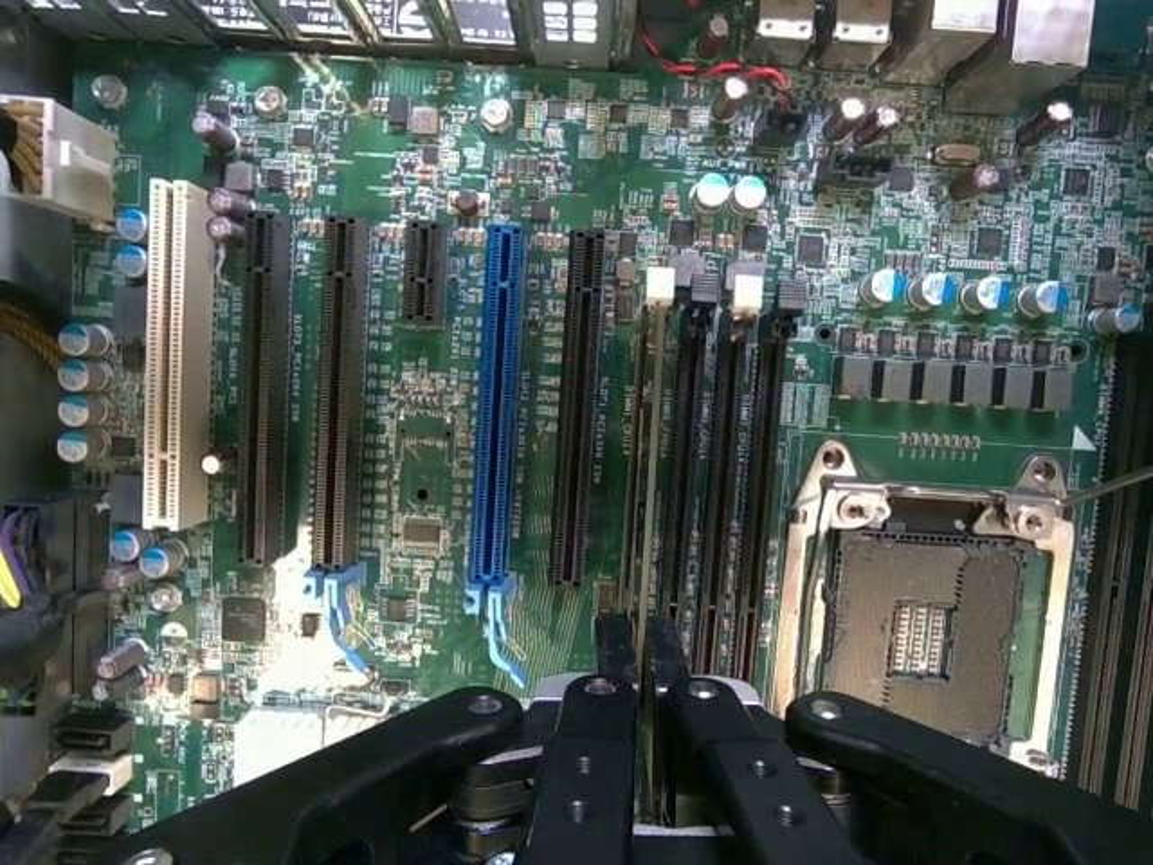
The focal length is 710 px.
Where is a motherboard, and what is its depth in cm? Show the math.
Location: (498, 355)
Edge pixels: (67, 432), (1097, 466)
Size in pixels = sqrt((1097 - 67)**2 + (466 - 432)**2) = 1031 px
True size ~ 26.8 cm
Distance from the camera = focal length * true size / size in pixels = 710 * 26.8 / 1031 = 18.5 cm
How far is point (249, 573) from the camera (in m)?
0.189
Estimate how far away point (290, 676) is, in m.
0.191
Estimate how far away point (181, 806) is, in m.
0.194
